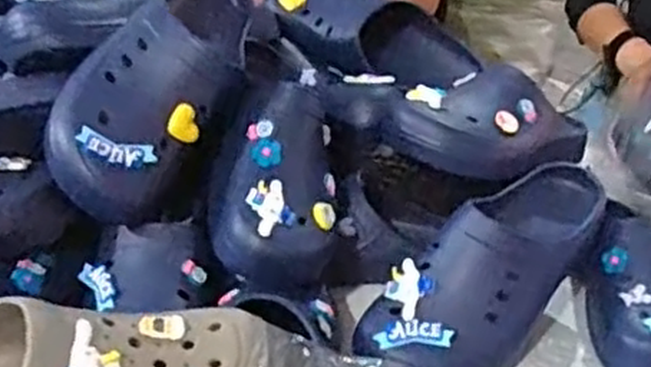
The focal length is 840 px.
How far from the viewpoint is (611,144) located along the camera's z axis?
3.378 feet

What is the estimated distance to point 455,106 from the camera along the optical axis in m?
0.823

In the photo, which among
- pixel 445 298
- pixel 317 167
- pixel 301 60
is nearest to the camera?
pixel 445 298

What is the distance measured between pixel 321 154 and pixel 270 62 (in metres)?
0.248

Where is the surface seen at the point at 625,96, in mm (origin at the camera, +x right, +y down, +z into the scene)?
(418, -121, 1144)

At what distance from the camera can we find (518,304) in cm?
71.9

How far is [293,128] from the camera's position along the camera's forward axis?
2.525 ft

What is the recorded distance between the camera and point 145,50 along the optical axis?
2.480ft

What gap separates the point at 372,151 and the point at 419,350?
0.840 feet

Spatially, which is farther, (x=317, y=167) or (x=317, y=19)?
(x=317, y=19)

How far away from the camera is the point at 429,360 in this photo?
0.692 metres

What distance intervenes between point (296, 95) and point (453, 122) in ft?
0.522

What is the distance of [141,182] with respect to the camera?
28.76 inches

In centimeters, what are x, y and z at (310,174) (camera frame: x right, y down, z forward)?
(-1.4, -0.9, 77.5)

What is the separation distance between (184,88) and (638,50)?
2.531 feet

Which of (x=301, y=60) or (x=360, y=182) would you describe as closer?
(x=360, y=182)

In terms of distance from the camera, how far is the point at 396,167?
88.0 centimetres

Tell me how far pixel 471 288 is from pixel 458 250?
3.7 centimetres

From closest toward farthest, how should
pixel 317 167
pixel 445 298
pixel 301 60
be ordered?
1. pixel 445 298
2. pixel 317 167
3. pixel 301 60

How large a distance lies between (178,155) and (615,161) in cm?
55.5

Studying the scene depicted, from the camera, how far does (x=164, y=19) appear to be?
76.6 centimetres

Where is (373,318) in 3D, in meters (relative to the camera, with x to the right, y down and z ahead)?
(0.041, 0.116, 0.722)
